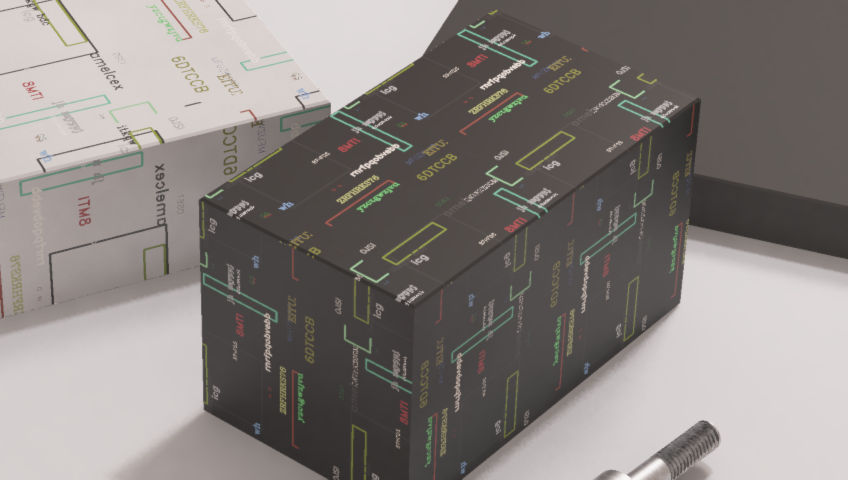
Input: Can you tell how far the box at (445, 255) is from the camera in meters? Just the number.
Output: 0.805
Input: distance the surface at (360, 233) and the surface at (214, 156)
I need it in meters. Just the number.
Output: 0.112
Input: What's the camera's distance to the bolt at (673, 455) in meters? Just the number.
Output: 0.840
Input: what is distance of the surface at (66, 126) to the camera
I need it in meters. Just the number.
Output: 0.902
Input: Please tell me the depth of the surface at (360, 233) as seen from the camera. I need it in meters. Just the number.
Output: 0.812
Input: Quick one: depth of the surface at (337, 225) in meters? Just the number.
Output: 0.815
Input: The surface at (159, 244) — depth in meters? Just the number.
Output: 0.920
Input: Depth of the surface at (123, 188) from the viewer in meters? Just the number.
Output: 0.900
